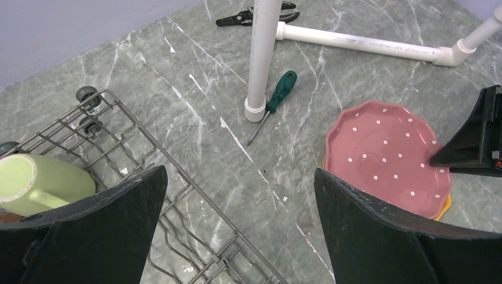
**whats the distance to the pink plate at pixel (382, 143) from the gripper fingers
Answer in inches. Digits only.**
13

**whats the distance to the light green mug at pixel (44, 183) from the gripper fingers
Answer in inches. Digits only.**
11

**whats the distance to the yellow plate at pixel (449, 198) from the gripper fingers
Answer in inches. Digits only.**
15

